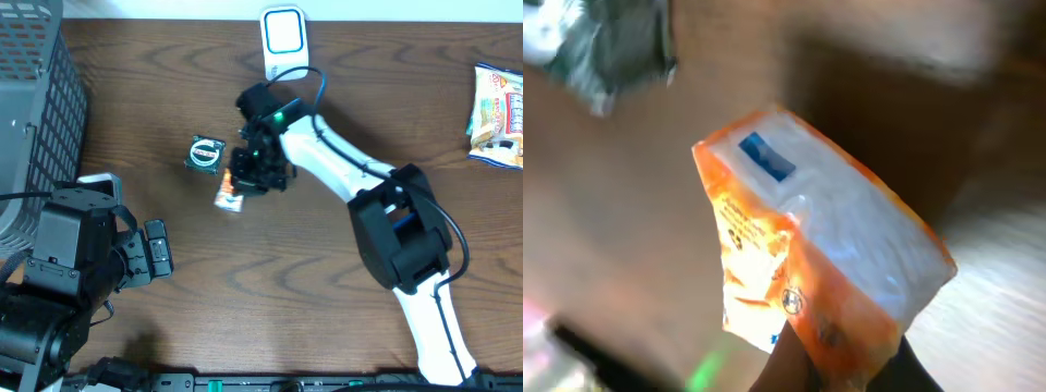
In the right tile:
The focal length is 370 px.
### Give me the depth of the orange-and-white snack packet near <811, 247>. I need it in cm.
6.6cm

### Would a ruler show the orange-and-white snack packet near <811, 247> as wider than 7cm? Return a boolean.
False

